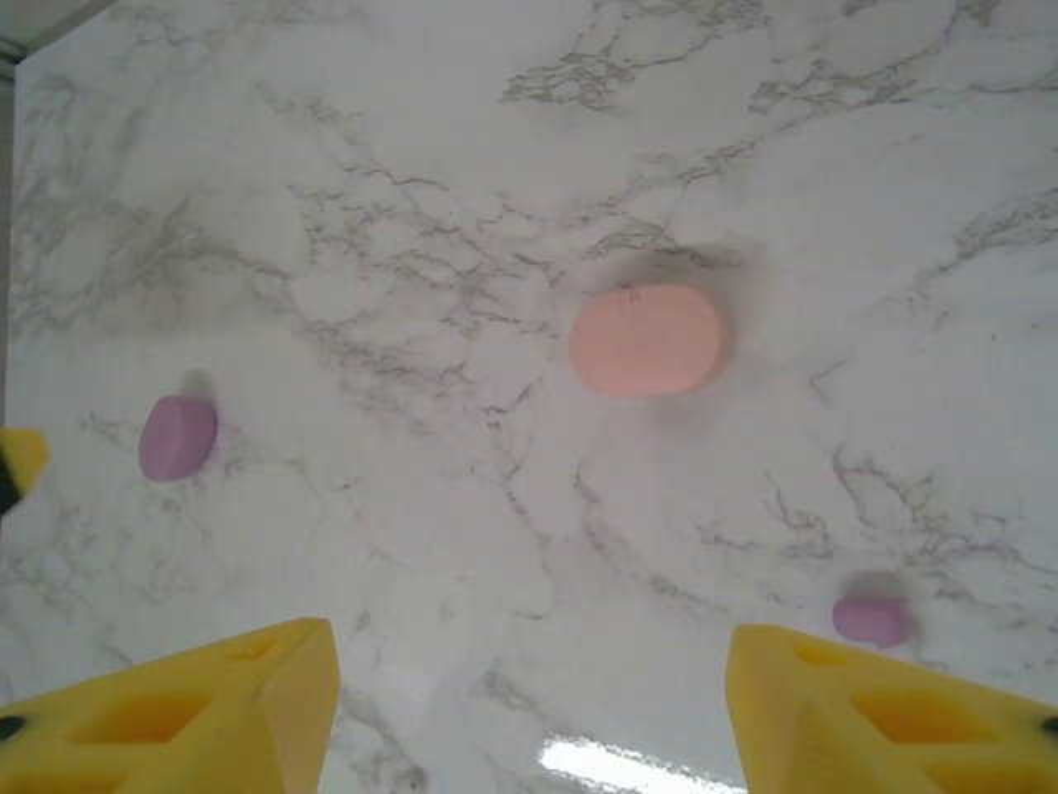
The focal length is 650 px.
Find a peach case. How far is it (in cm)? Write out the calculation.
Location: (647, 339)
Edge pixels: (569, 341), (731, 341)
Apparent size = 731 - 569 = 162 px
Actual size ≈ 6.0 cm
Depth = focal length × actual size / apparent size = 650 × 6.0 / 162 = 24.1 cm
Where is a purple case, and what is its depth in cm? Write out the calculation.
Location: (177, 437)
Edge pixels: (178, 396), (178, 478)
Apparent size = 478 - 396 = 82 px
Actual size ≈ 5.3 cm
Depth = focal length × actual size / apparent size = 650 × 5.3 / 82 = 42.0 cm
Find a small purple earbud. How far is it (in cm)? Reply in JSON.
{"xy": [872, 617], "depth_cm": 20.4}
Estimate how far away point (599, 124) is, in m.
0.275
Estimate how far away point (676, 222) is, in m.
0.256
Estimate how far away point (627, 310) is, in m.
0.239
